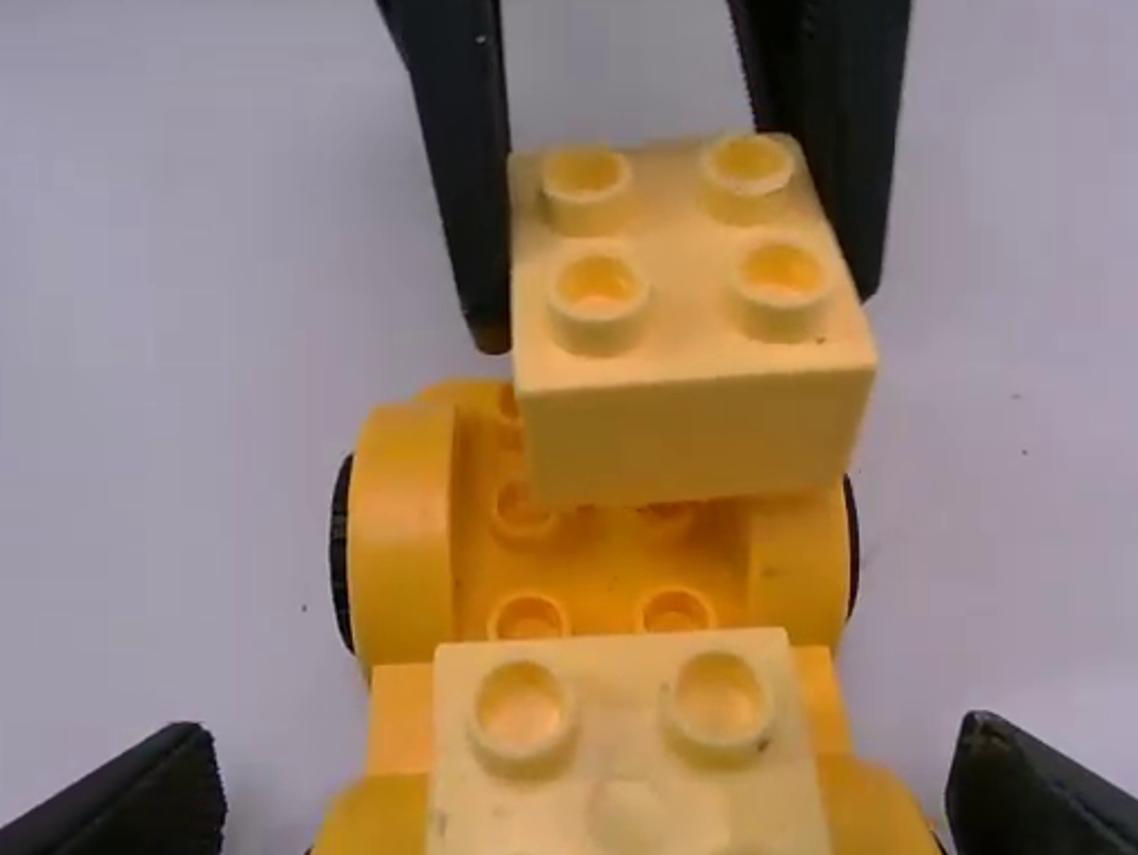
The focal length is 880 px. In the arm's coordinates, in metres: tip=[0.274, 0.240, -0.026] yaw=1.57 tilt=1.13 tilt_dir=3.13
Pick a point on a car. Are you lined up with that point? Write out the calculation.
Car: at (404, 550)
Going straight down, the gripper lands at: (582, 768)
Offset right in the picture ~ -0.020 m
Offset up in the picture ~ 0.019 m
Picture right, in the arm's axes = (cos(yaw), sin(yaw)) = (cos(1.57), sin(1.57)) = (0.001, 1.000)
Picture up, in the arm's axes = (-sin(yaw), cos(yaw)) = (-1.000, 0.001)
Move = offset right * picture right + offset up * picture up = -0.020 * (0.001, 1.000) + 0.019 * (-1.000, 0.001) = (-0.019, -0.020) m
New position = tip + move = (0.274, 0.240) + (-0.019, -0.020) = (0.255, 0.220) m
Length of the move = sqrt((-0.019)**2 + (-0.020)**2) = 0.028 m
Lined up (within 0.02 m)? 0.028 >= 0.02, so no
